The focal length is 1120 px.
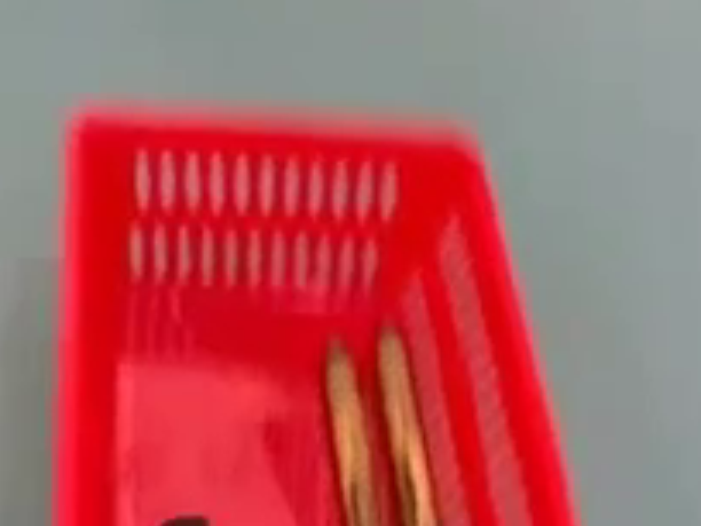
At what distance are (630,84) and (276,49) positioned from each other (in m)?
0.139

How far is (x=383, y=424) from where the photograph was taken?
1.042 ft

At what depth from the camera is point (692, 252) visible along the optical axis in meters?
0.399

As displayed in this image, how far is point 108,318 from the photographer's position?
0.305m

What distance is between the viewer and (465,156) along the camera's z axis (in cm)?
31.9

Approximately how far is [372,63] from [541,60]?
0.069m

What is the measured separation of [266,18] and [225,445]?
0.624 feet

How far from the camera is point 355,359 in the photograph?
0.333 m

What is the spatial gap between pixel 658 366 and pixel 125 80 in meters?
0.202

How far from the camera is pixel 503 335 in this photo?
284 millimetres

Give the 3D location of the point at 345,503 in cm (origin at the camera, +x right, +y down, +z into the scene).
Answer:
(-0.2, 6.5, 29.6)

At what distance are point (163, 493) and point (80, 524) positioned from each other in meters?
0.063

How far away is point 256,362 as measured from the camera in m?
0.325

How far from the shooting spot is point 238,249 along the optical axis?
1.083ft

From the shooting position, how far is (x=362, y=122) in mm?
406

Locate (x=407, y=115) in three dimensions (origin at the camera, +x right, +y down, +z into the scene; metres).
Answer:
(0.019, -0.052, 0.413)

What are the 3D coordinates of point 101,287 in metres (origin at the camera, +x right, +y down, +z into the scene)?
(-0.068, 0.007, 0.296)

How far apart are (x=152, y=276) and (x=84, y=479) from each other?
0.326 ft
